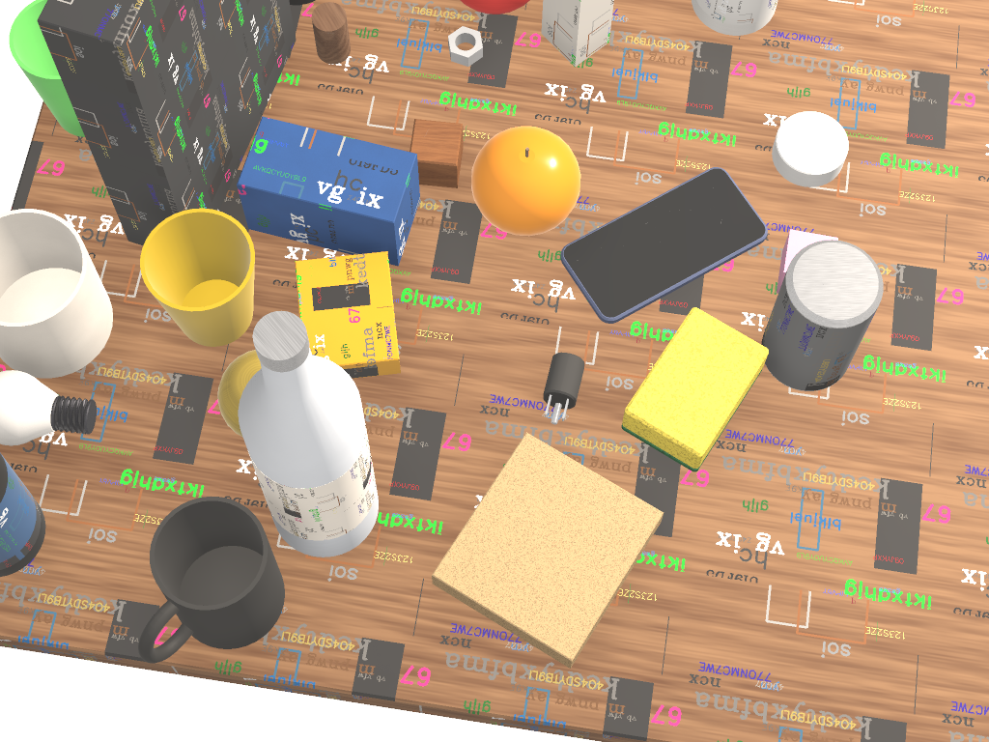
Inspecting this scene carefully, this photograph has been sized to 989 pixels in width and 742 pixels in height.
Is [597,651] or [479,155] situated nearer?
[597,651]

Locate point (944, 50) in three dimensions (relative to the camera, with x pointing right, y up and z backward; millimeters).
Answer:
(359, 255, -1395)

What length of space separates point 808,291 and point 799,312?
1.6cm

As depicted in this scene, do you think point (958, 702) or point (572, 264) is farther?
point (572, 264)

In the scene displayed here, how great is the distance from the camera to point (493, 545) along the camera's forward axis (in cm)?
121.1

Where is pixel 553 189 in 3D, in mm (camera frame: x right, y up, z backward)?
(43, 132, -1271)

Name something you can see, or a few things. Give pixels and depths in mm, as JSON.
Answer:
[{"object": "mug", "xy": [212, 571], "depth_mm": 1223}, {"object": "sponge", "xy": [694, 388], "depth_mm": 1243}]

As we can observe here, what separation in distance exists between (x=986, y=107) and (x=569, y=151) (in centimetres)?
34.6

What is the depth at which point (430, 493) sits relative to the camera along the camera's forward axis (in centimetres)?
125.0

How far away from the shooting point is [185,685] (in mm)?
1982

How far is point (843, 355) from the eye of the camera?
4.012 ft

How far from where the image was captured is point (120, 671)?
6.520 feet

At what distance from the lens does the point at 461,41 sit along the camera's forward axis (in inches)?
54.80

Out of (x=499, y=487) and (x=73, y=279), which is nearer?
(x=499, y=487)

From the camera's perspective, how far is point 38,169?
134.9cm

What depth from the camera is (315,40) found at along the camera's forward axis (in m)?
1.37

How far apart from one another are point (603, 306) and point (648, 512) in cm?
16.8

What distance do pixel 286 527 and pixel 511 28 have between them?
463mm
